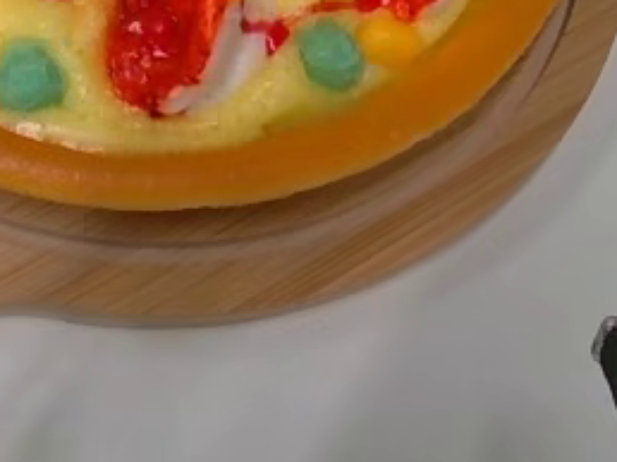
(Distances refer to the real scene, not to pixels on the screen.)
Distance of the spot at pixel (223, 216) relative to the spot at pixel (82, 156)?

1.1in

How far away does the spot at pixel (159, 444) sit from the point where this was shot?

6.0in

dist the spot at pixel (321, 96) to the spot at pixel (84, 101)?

1.4in

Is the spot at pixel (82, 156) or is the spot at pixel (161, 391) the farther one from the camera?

the spot at pixel (161, 391)

